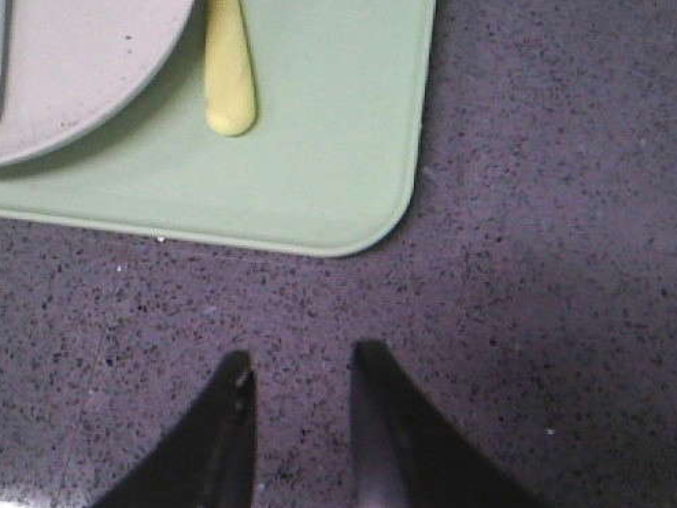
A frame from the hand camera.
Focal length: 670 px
[request] What depth does the camera see the spot at (655, 95) at in cm?
[reply] 28.9 centimetres.
[request] Along the viewing direction, how far away is the spot at (669, 332) in cm?
[reply] 26.2 centimetres.
[request] How far off is the spot at (406, 318) from whoever took this picture in cm?
[reply] 26.8 centimetres.
[request] how far is it the spot at (270, 130) to the spot at (655, 95)
Answer in cm.
[reply] 16.2 centimetres.
[request] Estimate how far from the lens the spot at (289, 349) is. Answer in cm.
[reply] 26.6 centimetres.
[request] What's the distance from my viewpoint to the spot at (552, 478) in cm?
[reply] 25.0 centimetres.
[request] What's the distance to the spot at (65, 248) from the camera position in cm?
[reply] 28.2 centimetres.
